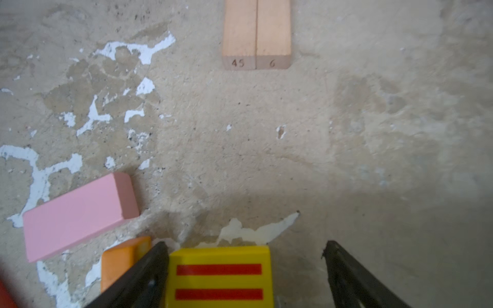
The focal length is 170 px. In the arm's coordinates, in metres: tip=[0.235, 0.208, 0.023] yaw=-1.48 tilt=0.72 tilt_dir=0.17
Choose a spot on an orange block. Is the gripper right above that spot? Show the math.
Orange block: at (120, 257)
Where the gripper would land: (244, 252)
Error right in the picture ≈ -0.064 m
Error up in the picture ≈ -0.001 m
Picture right, in the arm's axes = (cos(yaw), sin(yaw)) = (cos(-1.48), sin(-1.48)) = (0.091, -0.996)
Picture up, in the arm's axes = (-sin(yaw), cos(yaw)) = (0.996, 0.091)
Move = error right × picture right + error up × picture up = -0.064 × (0.091, -0.996) + (-0.001) × (0.996, 0.091) = (-0.007, 0.064) m
New position = tip + move = (0.235, 0.208) + (-0.007, 0.064) = (0.228, 0.272) m
Length of the move = √((-0.007)² + 0.064²) = 0.064 m
Lined up (within 0.02 m)? 0.064 ≥ 0.02, so no
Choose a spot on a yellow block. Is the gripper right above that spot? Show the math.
Yellow block: at (223, 277)
Where the gripper would land: (244, 252)
Error right in the picture ≈ -0.010 m
Error up in the picture ≈ -0.010 m
Picture right, in the arm's axes = (cos(yaw), sin(yaw)) = (cos(-1.48), sin(-1.48)) = (0.091, -0.996)
Picture up, in the arm's axes = (-sin(yaw), cos(yaw)) = (0.996, 0.091)
Move = error right × picture right + error up × picture up = -0.010 × (0.091, -0.996) + (-0.010) × (0.996, 0.091) = (-0.011, 0.009) m
New position = tip + move = (0.235, 0.208) + (-0.011, 0.009) = (0.224, 0.217) m
Length of the move = √((-0.011)² + 0.009²) = 0.014 m
Lined up (within 0.02 m)? 0.014 < 0.02, so yes
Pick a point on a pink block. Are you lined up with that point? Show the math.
Pink block: at (79, 215)
Where the gripper would land: (244, 252)
Error right in the picture ≈ -0.100 m
Error up in the picture ≈ 0.018 m
Picture right, in the arm's axes = (cos(yaw), sin(yaw)) = (cos(-1.48), sin(-1.48)) = (0.091, -0.996)
Picture up, in the arm's axes = (-sin(yaw), cos(yaw)) = (0.996, 0.091)
Move = error right × picture right + error up × picture up = -0.100 × (0.091, -0.996) + 0.018 × (0.996, 0.091) = (0.009, 0.101) m
New position = tip + move = (0.235, 0.208) + (0.009, 0.101) = (0.244, 0.309) m
Length of the move = √(0.009² + 0.101²) = 0.101 m
Lined up (within 0.02 m)? 0.101 ≥ 0.02, so no
